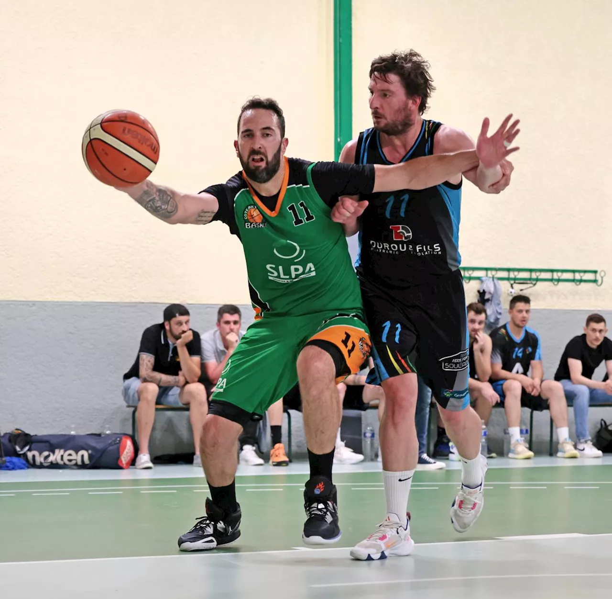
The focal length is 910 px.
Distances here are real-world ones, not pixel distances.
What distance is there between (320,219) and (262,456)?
5713 mm

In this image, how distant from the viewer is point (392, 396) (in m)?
4.14

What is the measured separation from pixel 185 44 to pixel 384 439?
7144mm

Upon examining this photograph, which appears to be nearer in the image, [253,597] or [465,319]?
[253,597]

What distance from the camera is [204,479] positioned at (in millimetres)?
7457

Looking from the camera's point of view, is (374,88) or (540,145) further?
(540,145)

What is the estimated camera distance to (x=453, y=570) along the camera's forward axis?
3.55m

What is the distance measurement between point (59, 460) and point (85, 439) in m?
0.31

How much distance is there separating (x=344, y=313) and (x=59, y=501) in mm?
2895

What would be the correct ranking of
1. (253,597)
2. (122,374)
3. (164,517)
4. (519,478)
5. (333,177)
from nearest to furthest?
(253,597), (333,177), (164,517), (519,478), (122,374)

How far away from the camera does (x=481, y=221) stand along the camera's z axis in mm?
11164

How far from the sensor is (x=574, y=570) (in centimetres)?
354

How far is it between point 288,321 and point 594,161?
857 cm

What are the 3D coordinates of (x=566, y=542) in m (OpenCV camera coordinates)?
(1.20, 1.12, 4.19)

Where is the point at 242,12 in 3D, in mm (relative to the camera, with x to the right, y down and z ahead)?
(-722, -3264, 10391)

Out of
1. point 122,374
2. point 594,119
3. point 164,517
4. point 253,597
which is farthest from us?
point 594,119

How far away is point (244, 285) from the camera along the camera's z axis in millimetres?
10258

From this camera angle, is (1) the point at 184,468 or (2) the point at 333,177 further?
(1) the point at 184,468

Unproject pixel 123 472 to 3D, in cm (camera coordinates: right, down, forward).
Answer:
(-162, 153, 807)

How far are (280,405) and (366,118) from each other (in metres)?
3.68

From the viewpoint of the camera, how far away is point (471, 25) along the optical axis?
11242 mm

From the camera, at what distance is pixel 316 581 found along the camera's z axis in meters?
3.32

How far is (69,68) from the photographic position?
9844 millimetres
